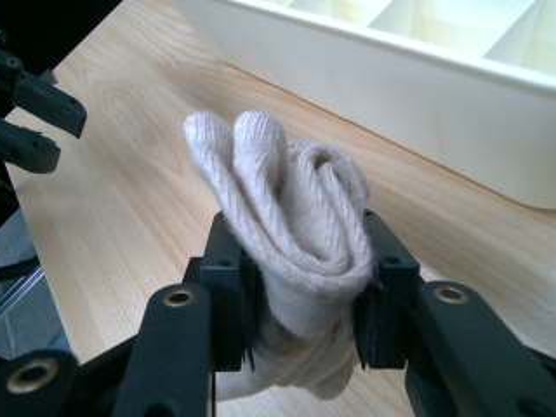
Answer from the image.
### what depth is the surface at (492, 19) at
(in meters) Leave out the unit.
0.175

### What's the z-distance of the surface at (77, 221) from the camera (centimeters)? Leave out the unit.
28.3

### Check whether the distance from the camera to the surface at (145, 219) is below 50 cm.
yes

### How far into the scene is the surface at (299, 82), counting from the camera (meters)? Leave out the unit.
0.216

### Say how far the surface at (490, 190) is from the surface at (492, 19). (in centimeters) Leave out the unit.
7.8

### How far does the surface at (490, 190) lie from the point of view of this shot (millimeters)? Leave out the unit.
169

